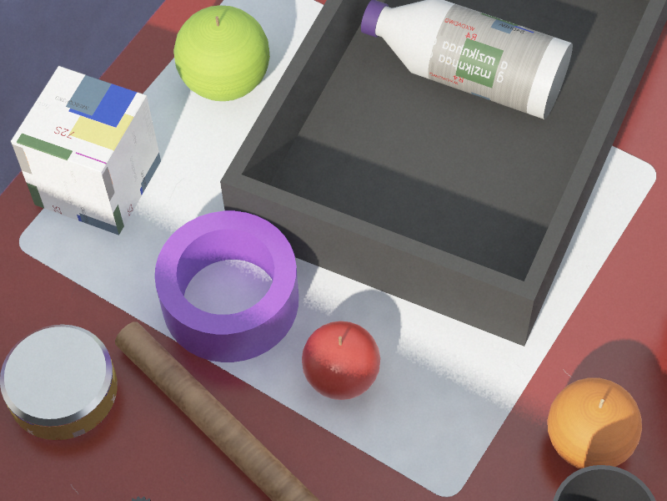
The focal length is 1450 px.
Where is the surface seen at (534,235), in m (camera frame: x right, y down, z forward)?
(0.163, -0.012, 1.184)

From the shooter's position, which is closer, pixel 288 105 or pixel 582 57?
pixel 288 105

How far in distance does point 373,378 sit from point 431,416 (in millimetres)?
56

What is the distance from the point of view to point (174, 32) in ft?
4.276

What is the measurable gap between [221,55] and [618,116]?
1.081 ft

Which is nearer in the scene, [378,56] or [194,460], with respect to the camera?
[194,460]

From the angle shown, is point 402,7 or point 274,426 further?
point 402,7

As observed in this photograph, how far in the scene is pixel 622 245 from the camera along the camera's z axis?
1182 mm

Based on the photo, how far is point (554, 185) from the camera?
3.963 ft

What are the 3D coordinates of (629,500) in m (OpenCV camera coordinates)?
(0.201, 0.169, 0.983)

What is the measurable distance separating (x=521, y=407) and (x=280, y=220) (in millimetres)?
237

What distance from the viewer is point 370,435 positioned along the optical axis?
110.1 centimetres

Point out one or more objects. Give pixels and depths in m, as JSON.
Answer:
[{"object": "bottle", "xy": [473, 52], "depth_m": 1.204}, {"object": "box", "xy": [87, 149], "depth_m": 1.124}]

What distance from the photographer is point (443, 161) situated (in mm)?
1222

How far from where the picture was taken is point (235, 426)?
42.61 inches

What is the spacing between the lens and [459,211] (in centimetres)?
119.7

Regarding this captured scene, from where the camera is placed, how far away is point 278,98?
1170mm

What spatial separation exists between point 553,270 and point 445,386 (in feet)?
0.404
